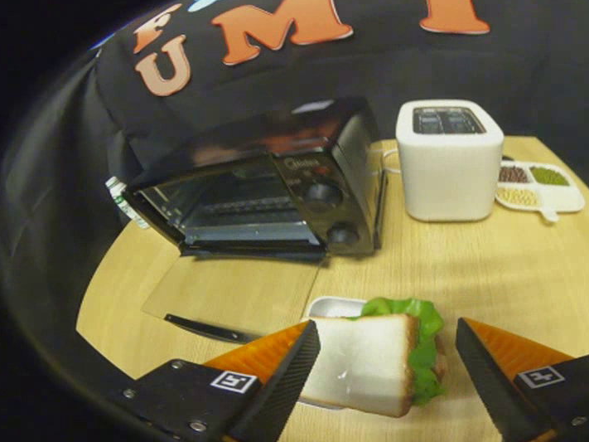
distance from the white divided dish at pixel (540, 188) to the small white plate at pixel (333, 306) (centimeters)? Reply in plain English. -> They're about 34.3 cm apart.
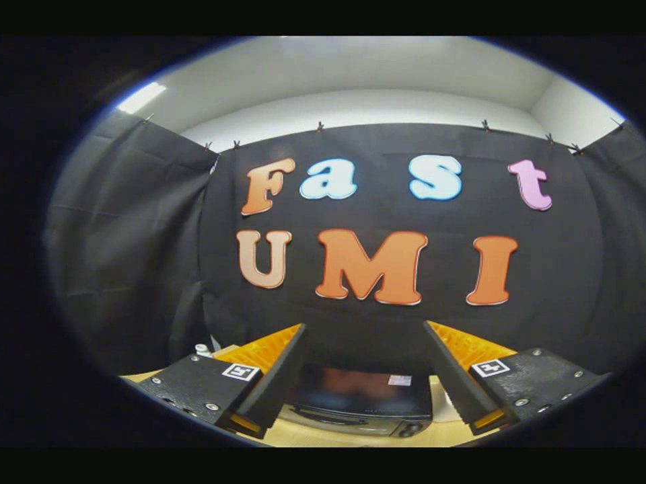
distance from point (230, 135) to point (482, 172) (centimeters)? Reply in plain English. -> They're about 224.6 cm apart.
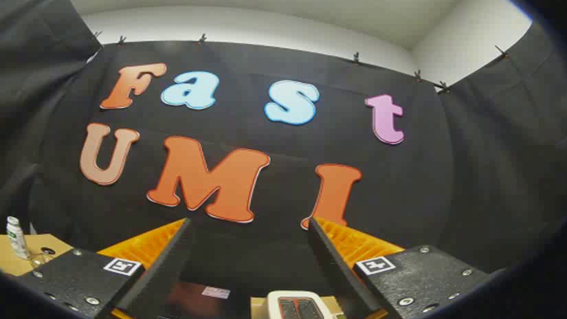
distance from point (249, 129) to point (332, 6) (centimeters)? Reply in plain English. -> They're about 220.2 cm apart.
